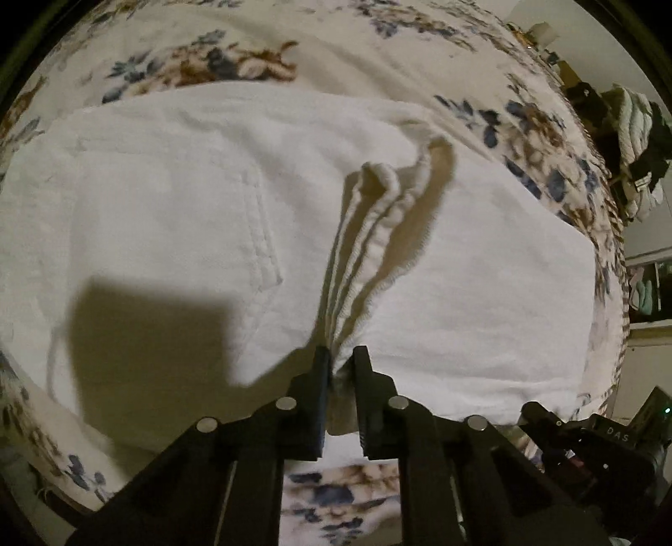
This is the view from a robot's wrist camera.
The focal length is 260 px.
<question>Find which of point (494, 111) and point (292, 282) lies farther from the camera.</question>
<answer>Point (494, 111)</answer>
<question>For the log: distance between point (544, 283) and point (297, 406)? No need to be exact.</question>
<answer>227 millimetres</answer>
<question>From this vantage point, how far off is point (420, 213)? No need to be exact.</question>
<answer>135 millimetres</answer>
